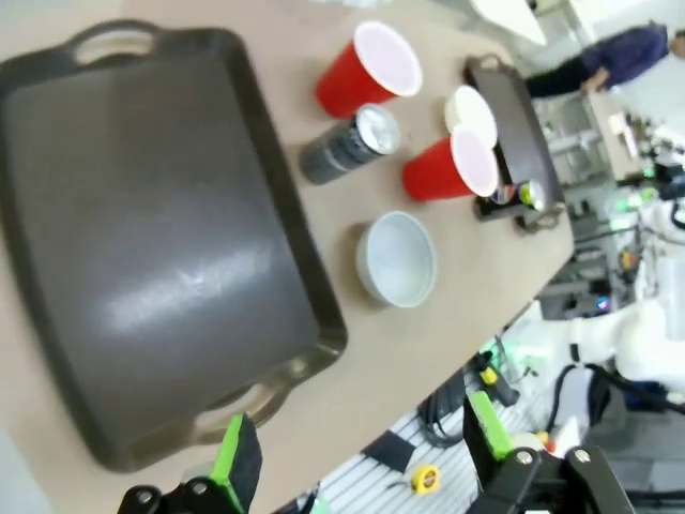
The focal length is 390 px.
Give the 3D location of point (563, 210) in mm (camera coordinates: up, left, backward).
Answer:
(143, -596, -882)

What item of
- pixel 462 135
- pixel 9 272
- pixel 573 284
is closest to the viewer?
pixel 9 272

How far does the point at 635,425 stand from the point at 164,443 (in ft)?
15.147

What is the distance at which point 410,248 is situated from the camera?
0.506 metres

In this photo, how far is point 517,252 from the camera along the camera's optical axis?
2.361ft

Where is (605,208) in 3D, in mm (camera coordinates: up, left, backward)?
(443, -2103, -2479)

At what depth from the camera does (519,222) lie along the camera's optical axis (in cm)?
74.3

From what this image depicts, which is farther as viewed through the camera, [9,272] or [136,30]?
[136,30]

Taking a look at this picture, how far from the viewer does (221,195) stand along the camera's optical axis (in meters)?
0.369

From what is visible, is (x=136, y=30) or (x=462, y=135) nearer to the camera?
(x=136, y=30)

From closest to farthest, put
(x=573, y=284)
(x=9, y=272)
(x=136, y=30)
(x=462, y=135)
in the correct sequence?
(x=9, y=272)
(x=136, y=30)
(x=462, y=135)
(x=573, y=284)

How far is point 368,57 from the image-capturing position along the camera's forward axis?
37.1 cm

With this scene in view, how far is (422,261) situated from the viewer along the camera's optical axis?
51.3 centimetres

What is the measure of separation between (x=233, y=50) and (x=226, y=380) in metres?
0.349

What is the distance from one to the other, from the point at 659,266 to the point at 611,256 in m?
0.648

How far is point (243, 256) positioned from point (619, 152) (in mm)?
2339

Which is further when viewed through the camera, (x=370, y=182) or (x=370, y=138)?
(x=370, y=182)

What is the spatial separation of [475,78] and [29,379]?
2.711 ft

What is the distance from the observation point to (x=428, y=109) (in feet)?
1.925

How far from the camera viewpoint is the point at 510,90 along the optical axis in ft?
2.531

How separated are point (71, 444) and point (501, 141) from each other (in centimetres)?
82.5

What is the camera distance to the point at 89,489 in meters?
0.257

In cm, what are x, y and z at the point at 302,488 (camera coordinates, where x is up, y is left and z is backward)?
(-25.6, 3.6, -39.4)
